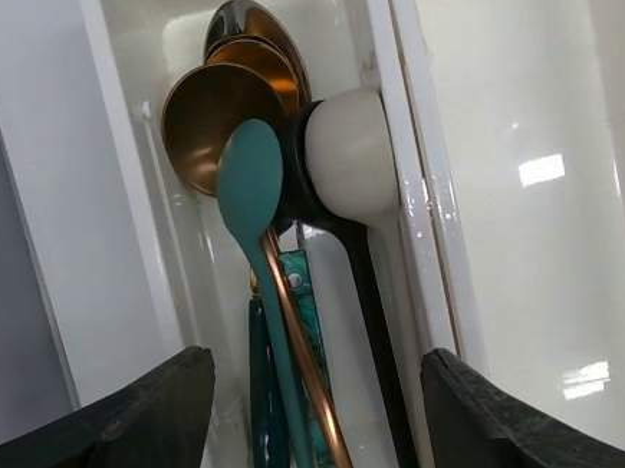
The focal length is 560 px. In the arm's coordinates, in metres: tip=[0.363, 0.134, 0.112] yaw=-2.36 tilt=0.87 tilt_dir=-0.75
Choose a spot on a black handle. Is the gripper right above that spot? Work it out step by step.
Black handle: pixel (372, 322)
Going straight down, the gripper lands at: (338, 326)
Offset right in the picture ~ 0.014 m
Offset up in the picture ~ 0.003 m
Picture right, in the arm's axes = (cos(yaw), sin(yaw)) = (cos(-2.36), sin(-2.36)) = (-0.710, -0.704)
Picture up, in the arm's axes = (-sin(yaw), cos(yaw)) = (0.704, -0.710)
Move = offset right * picture right + offset up * picture up = 0.014 * (-0.710, -0.704) + 0.003 * (0.704, -0.710) = (-0.008, -0.012) m
Target = tip + move = (0.363, 0.134) + (-0.008, -0.012) = (0.355, 0.122) m
Length of the move = sqrt((-0.008)**2 + (-0.012)**2) = 0.014 m
Lined up (within 0.02 m)? 0.014 < 0.02, so yes
